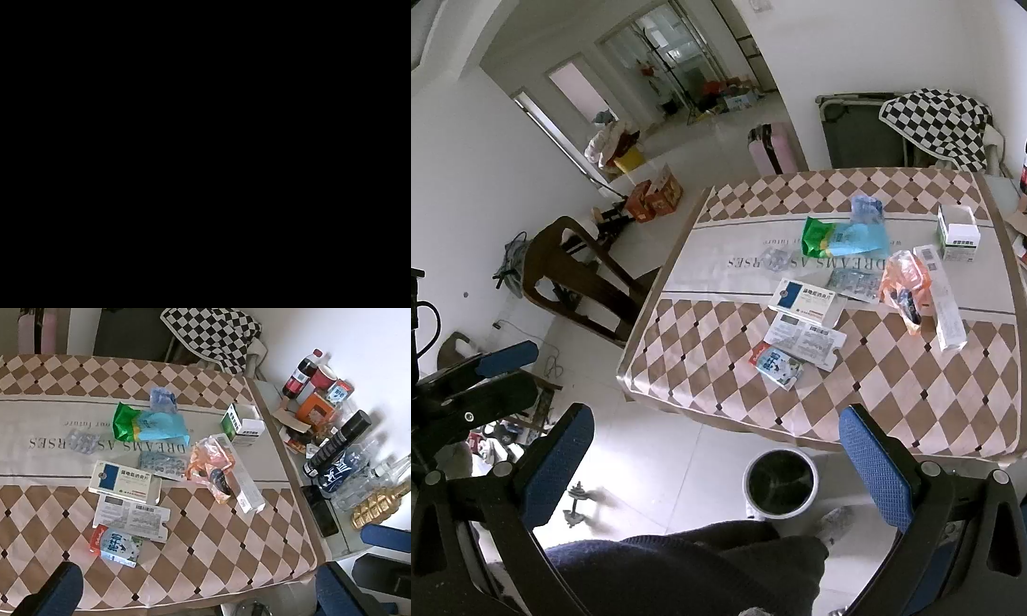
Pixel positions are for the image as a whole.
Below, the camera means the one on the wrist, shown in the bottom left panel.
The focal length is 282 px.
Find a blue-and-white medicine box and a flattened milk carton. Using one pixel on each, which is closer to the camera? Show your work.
Blue-and-white medicine box: at (123, 481), depth: about 64.0 cm
Flattened milk carton: at (119, 545), depth: about 55.1 cm
Compare the depths: 55.1 < 64.0
Closer: flattened milk carton
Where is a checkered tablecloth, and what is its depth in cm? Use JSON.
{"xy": [20, 536], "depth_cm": 49.2}
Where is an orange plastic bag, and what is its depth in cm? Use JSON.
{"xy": [211, 463], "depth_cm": 74.5}
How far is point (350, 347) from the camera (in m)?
0.90
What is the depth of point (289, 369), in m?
1.25
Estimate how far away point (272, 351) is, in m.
1.34
